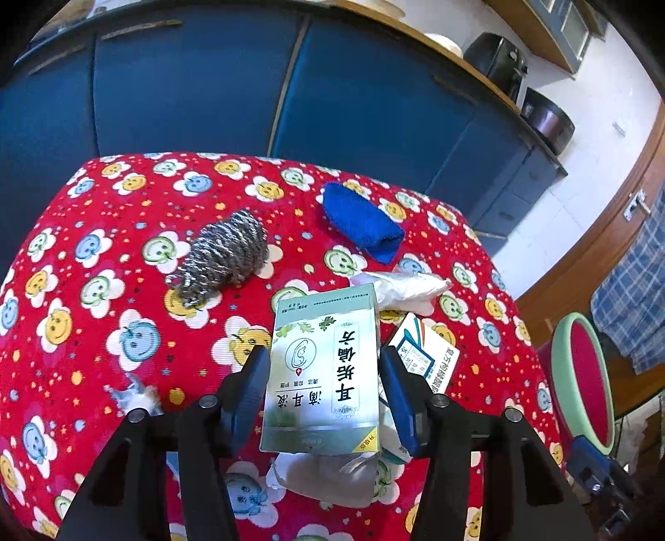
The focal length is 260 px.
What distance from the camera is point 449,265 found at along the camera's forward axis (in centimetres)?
25.9

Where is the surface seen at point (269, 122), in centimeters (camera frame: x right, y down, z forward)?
(-11.1, -31.3, 41.5)

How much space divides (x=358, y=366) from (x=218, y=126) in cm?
48.4

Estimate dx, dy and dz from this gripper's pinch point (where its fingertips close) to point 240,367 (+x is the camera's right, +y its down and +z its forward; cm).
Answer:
(-5.0, 1.3, 0.7)

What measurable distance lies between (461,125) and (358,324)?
66.9cm

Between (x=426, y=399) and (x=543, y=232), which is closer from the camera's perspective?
(x=426, y=399)

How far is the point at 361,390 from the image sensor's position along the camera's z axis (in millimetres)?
101

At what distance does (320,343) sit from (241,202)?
16.1 cm

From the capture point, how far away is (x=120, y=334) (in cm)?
12.0

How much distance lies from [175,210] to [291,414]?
0.621ft

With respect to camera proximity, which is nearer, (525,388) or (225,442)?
(225,442)

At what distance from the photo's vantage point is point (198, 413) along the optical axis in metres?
0.066

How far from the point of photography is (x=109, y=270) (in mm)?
139

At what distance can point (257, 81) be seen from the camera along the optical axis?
1.101 feet

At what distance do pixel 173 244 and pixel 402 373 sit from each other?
0.585 ft

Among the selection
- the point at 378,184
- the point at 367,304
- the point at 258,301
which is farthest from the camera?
the point at 378,184

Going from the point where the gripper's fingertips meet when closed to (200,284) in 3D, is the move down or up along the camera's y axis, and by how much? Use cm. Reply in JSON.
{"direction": "up", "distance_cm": 3.5}

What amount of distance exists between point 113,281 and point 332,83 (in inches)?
18.59

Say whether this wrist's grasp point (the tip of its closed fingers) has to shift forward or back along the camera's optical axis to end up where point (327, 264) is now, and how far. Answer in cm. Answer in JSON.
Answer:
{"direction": "forward", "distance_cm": 7.3}

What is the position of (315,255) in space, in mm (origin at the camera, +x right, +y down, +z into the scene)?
(-9, -23, 206)

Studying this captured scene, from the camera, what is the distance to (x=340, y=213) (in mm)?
208

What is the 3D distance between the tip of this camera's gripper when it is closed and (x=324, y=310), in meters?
0.022

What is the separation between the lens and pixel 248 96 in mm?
356

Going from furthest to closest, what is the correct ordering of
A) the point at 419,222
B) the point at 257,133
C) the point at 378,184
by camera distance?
the point at 257,133 > the point at 378,184 > the point at 419,222

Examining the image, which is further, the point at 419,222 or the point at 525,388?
the point at 419,222

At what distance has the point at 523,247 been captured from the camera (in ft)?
3.376

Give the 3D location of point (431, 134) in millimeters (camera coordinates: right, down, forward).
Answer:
(260, -372, 521)
